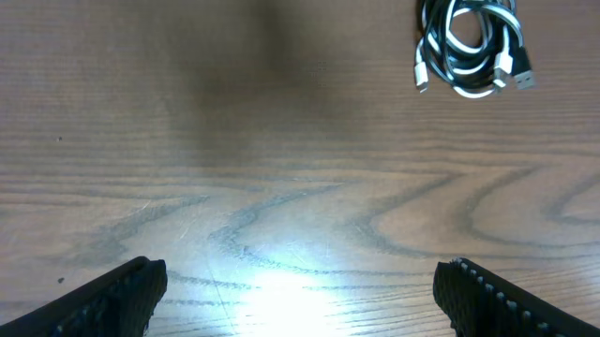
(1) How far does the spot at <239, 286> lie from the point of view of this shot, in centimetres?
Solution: about 24.4 cm
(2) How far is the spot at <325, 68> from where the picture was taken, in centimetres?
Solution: about 25.3 cm
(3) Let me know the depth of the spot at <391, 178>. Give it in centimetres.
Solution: about 26.3 cm
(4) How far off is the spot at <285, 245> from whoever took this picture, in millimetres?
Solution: about 249 mm
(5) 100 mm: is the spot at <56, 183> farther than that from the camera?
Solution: yes
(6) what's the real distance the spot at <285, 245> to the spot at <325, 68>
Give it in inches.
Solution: about 5.9 in
